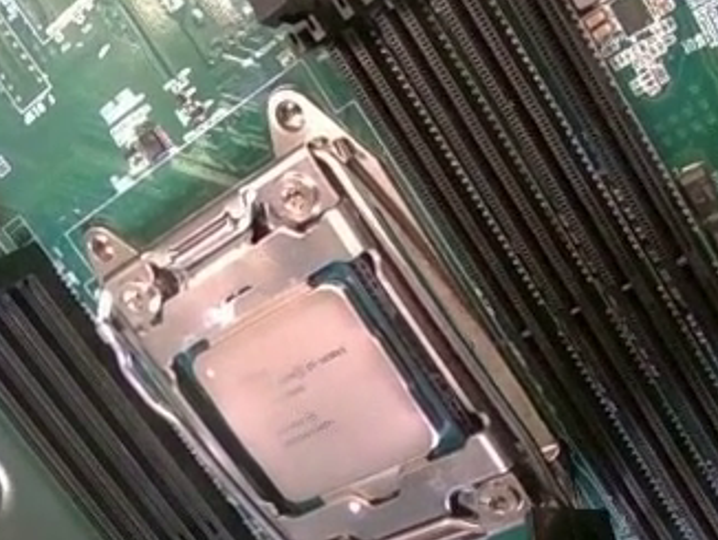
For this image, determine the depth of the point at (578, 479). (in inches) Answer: approx. 6.3 in
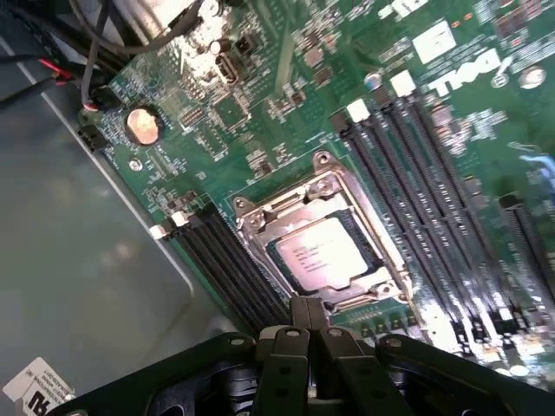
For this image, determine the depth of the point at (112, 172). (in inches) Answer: approx. 8.4 in
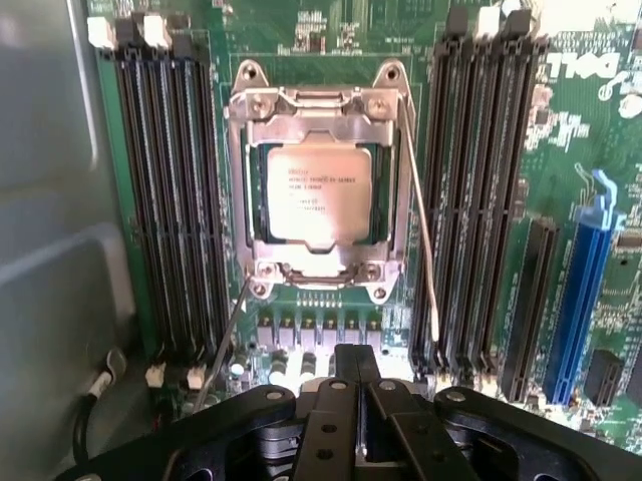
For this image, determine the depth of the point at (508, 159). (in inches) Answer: approx. 6.2 in
